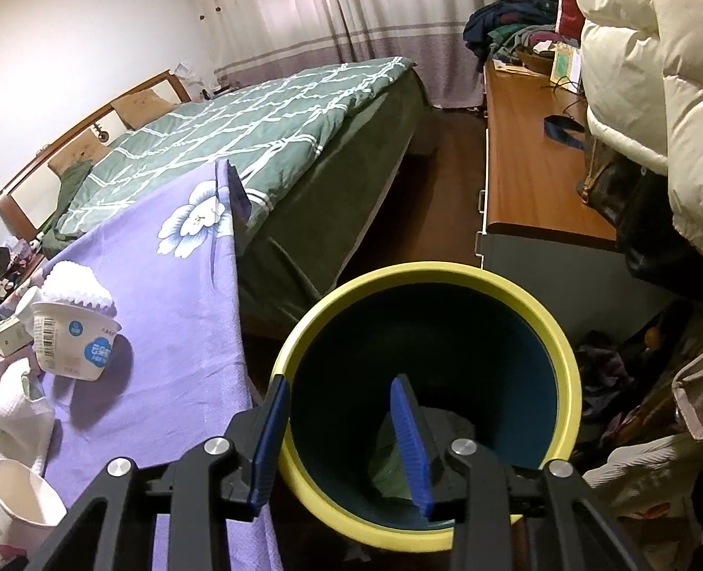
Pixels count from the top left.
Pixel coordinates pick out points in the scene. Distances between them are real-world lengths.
For the log: distance between the spot at pixel (140, 383) and the spot at pixel (323, 383)?
Between the spot at pixel (140, 383) and the spot at pixel (323, 383), the distance is 0.159 m.

Please give distance of the spot at pixel (382, 433) from the spot at pixel (470, 254).
In the real scene, the spot at pixel (382, 433) and the spot at pixel (470, 254) are separated by 1.070 m, point to point.

what is distance between the spot at pixel (545, 484) and the spot at pixel (480, 300)
The estimated distance from the spot at pixel (480, 300) to the spot at pixel (545, 484) is 0.227 m.

Camera-to-spot at pixel (470, 254) range?
The picture puts the spot at pixel (470, 254) at a depth of 1.292 m.

